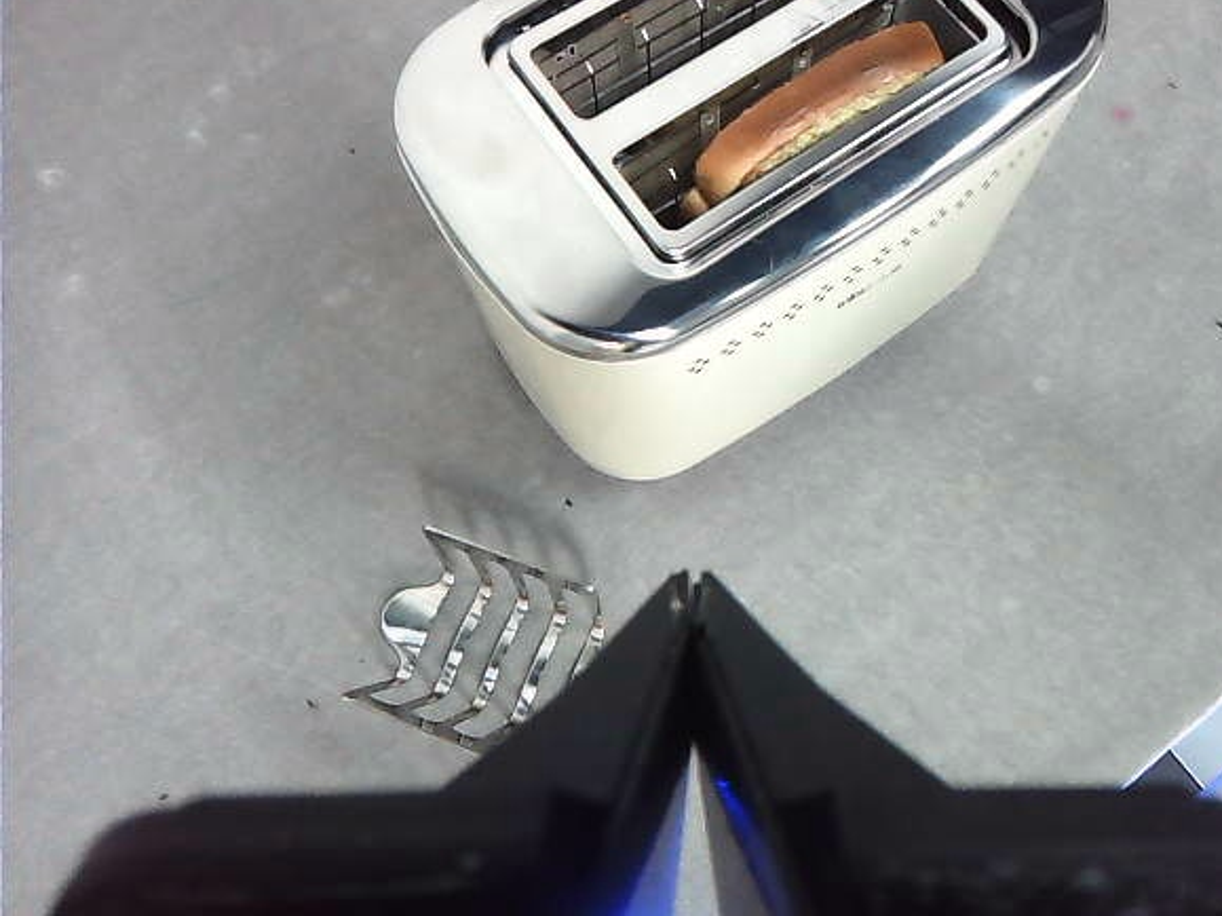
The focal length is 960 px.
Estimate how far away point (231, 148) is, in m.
0.539
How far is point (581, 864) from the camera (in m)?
0.066
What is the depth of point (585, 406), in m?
0.367
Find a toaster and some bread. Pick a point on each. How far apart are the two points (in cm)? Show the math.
Toaster: pixel (560, 108), depth: about 32.5 cm
Bread: pixel (870, 70), depth: about 32.2 cm
Gap across the image: about 10.5 cm
Depth gap = 32.5 - 32.2 = 0.3 cm
Straight-line distance = sqrt(gap across the image^2 + depth gap^2) = sqrt(10.5^2 + 0.3^2) = 10.5 cm
